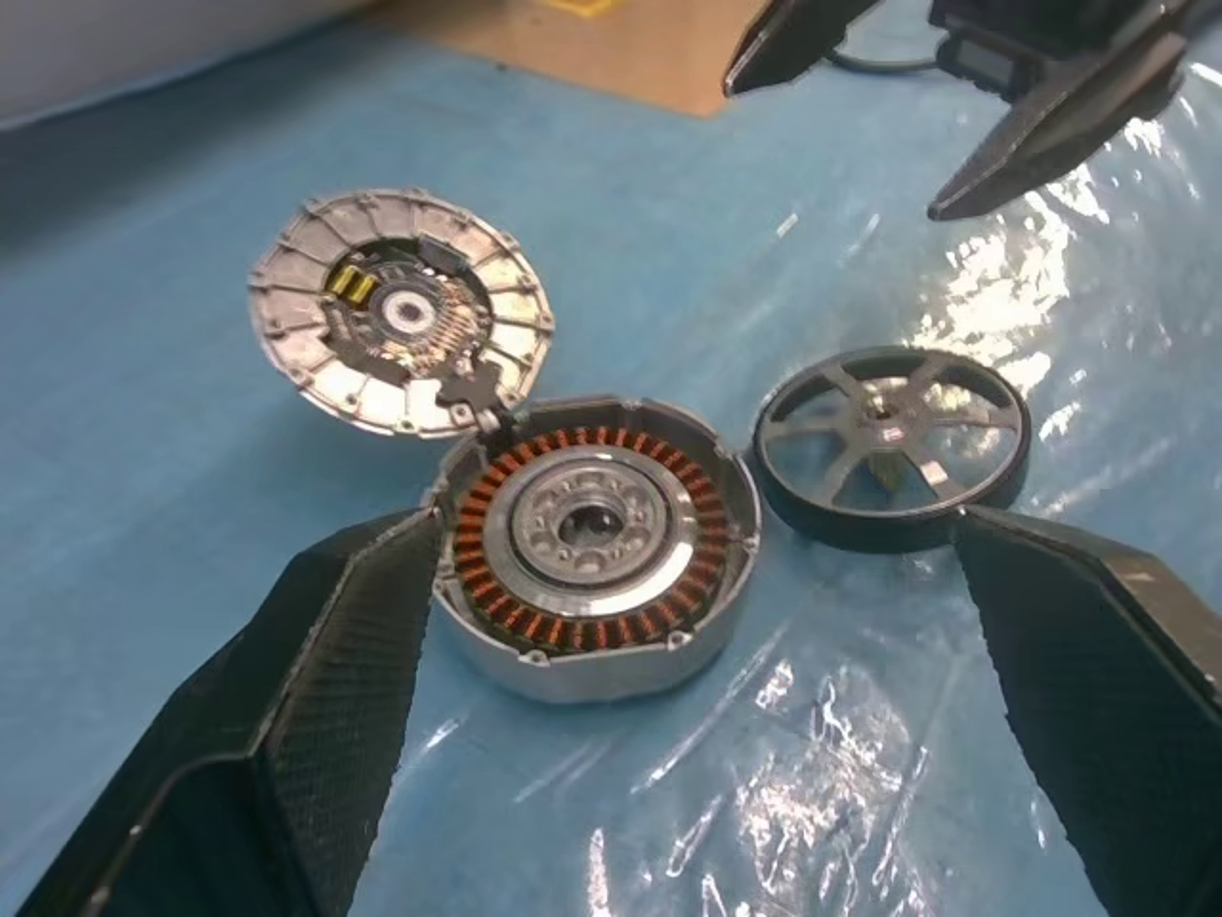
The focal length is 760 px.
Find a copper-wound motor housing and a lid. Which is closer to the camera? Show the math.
Copper-wound motor housing: pixel (600, 549), depth ≈ 20.3 cm
Lid: pixel (401, 310), depth ≈ 24.3 cm
Compare the depths: 20.3 < 24.3
Closer: copper-wound motor housing
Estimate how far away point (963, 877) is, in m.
0.180
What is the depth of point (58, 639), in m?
0.222
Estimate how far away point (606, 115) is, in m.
0.443
